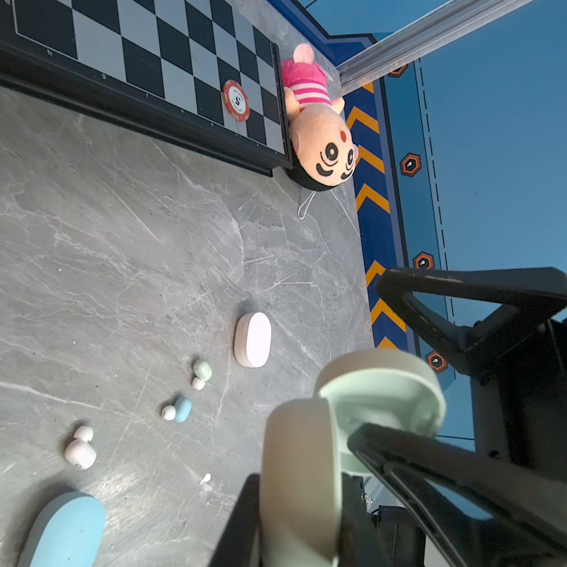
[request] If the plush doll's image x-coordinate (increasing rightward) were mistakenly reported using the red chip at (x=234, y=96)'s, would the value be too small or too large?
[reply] Too small
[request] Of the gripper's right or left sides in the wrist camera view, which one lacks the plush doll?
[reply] Left
